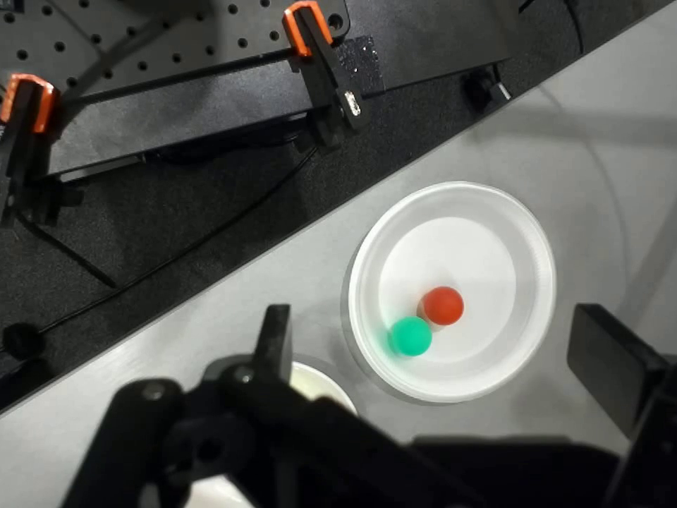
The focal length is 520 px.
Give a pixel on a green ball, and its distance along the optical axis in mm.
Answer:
(411, 336), 497 mm

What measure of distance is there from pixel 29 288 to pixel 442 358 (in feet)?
3.43

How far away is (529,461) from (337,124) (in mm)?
417

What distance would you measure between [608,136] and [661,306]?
8.22 inches

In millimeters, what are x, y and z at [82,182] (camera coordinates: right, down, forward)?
(-593, -166, 1189)

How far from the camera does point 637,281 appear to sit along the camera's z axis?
1.958 feet

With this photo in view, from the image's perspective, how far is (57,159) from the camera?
426 mm

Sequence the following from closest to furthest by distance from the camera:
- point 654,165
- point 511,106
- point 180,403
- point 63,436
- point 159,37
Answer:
point 180,403, point 159,37, point 63,436, point 511,106, point 654,165

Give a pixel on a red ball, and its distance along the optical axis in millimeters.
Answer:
(443, 305), 502 millimeters

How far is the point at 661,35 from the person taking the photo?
0.58 meters

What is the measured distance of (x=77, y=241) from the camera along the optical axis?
1200 millimetres

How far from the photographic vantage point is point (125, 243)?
1.23 metres

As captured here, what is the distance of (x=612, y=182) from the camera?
57.7 centimetres

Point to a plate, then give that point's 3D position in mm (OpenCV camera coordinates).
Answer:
[482,247], at (149, -7, 541)

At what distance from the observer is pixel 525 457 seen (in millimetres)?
93

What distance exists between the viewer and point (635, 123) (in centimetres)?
57.8

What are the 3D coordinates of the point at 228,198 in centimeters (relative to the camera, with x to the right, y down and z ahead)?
(-27.1, -13.7, 127.4)

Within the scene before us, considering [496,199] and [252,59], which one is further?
[496,199]

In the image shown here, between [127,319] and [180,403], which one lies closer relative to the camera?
[180,403]

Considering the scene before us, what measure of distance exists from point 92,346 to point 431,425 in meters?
0.97
